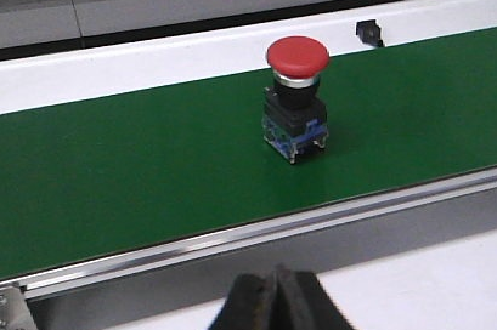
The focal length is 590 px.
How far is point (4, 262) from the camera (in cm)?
33.6
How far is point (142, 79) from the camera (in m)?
0.572
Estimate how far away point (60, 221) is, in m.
0.358
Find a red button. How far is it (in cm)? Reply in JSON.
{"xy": [299, 57], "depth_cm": 34.3}
